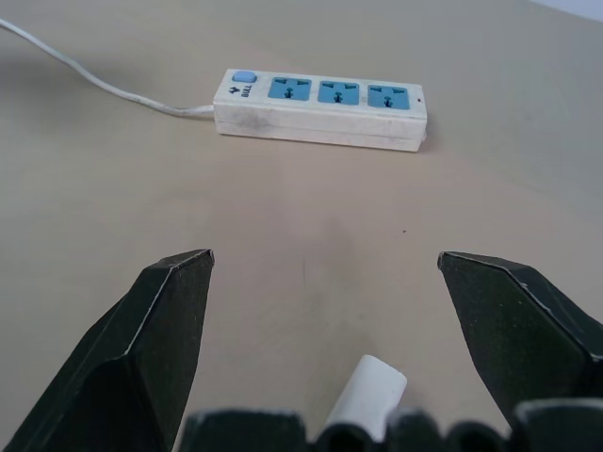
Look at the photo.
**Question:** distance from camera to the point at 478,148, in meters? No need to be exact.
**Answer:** Roughly 0.34 m.

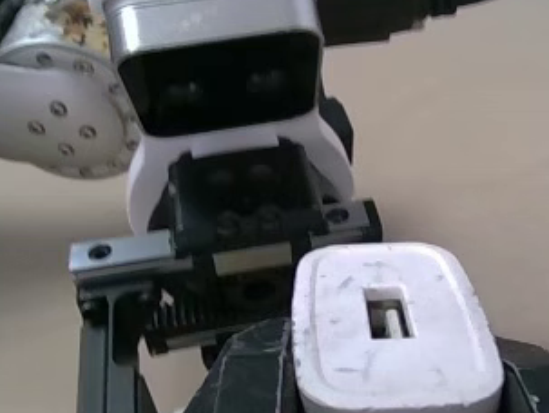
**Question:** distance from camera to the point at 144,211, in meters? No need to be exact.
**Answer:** Roughly 0.19 m.

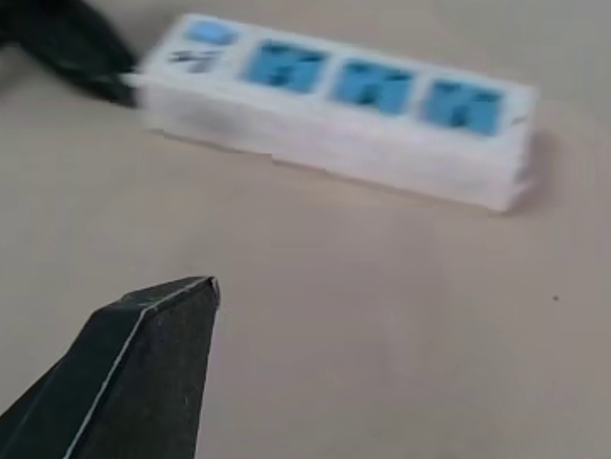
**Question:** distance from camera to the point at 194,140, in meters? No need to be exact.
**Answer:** Roughly 0.33 m.

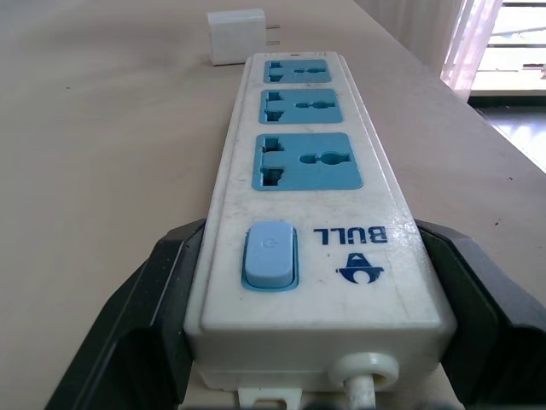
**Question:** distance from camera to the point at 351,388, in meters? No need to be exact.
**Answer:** Roughly 0.07 m.

